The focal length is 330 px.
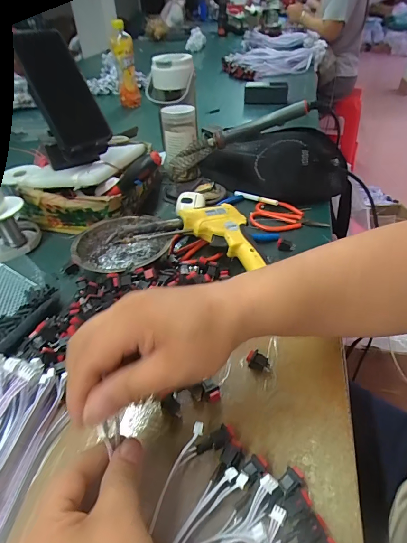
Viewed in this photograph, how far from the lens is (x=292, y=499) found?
0.231 metres

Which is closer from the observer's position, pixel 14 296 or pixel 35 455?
pixel 35 455

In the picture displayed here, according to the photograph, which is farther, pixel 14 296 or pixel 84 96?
pixel 84 96

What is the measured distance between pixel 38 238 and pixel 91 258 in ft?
0.382

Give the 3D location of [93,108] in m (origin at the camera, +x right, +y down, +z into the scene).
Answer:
(-0.157, -0.232, 0.469)

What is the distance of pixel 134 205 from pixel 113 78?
0.836 metres

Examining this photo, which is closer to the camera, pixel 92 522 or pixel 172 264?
pixel 92 522

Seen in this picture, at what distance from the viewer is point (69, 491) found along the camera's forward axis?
190 mm

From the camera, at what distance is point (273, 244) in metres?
0.461

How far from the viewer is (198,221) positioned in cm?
43.8

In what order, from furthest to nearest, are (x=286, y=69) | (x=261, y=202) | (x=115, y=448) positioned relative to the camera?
1. (x=286, y=69)
2. (x=261, y=202)
3. (x=115, y=448)

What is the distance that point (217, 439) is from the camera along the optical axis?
26.2 centimetres

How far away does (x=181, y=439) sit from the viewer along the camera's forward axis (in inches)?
11.10

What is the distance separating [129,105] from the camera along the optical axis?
39.87 inches

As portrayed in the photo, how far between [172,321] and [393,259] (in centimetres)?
19.4

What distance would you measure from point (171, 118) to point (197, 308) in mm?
441

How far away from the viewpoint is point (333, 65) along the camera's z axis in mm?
1655

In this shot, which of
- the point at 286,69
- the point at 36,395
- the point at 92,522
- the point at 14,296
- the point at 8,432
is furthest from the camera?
the point at 286,69

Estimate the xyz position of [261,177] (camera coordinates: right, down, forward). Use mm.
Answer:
(95, -155, 545)

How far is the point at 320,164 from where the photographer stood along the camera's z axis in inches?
21.37

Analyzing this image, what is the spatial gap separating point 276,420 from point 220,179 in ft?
1.408

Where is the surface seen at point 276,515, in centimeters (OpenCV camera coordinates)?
(4.9, 16.4, 22.2)

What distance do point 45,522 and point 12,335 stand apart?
8.76 inches
